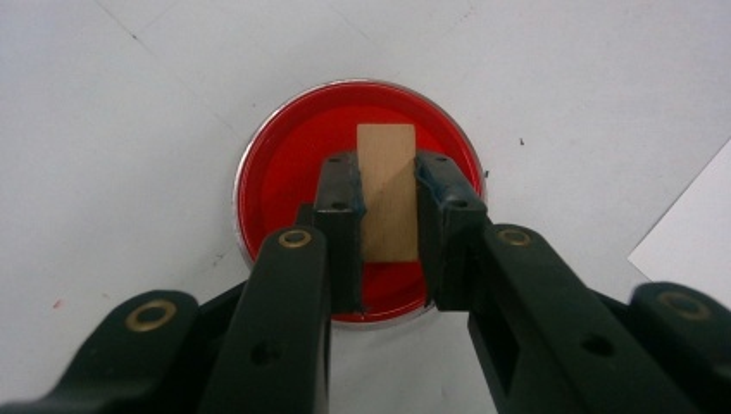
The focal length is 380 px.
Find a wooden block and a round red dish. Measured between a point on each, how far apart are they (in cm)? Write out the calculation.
Wooden block: pixel (387, 142), depth: about 10.1 cm
Round red dish: pixel (306, 133), depth: about 12.0 cm
Difference in the image plane: about 2.6 cm
Depth difference = 12.0 - 10.1 = 1.9 cm
Total distance = sqrt(difference in the image plane^2 + depth difference^2) = sqrt(2.6^2 + 1.9^2) = 3.2 cm
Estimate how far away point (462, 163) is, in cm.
11.9
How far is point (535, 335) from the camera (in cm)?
5.6
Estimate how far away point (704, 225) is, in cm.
13.1
